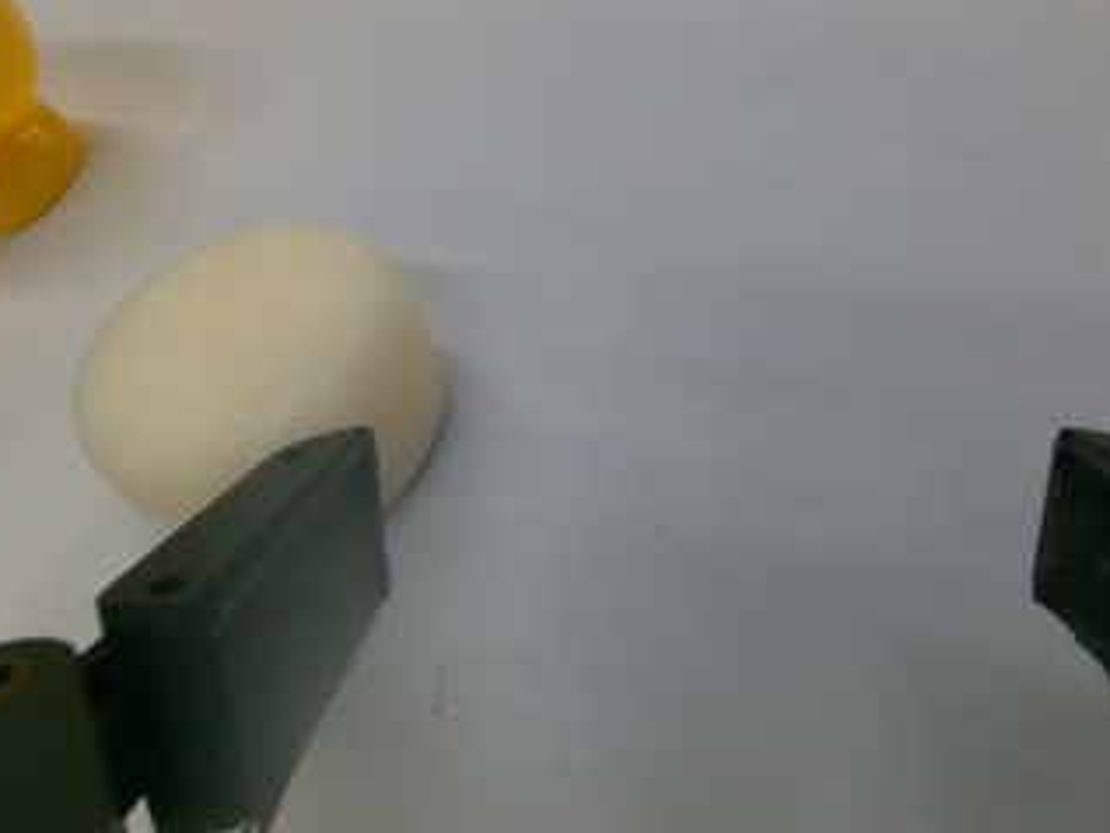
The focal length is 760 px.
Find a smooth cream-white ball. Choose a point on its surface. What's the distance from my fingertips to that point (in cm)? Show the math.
Where the fingertips would meet: pixel (699, 456), depth: about 11.2 cm
Smooth cream-white ball: pixel (267, 351), depth: about 13.9 cm
Forward = object depth - fingertip depth = 13.9 - 11.2 = 2.7 cm
Right of the fingertips: about -7.7 cm
Down from the fingertips: about -1.8 cm
Distance = sqrt(forward^2 + right^2 + down^2) = sqrt(2.7^2 + (-7.7)^2 + (-1.8)^2) = 8.4 cm
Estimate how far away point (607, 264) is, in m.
0.189
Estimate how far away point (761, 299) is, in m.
0.176
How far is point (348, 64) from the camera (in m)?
0.255
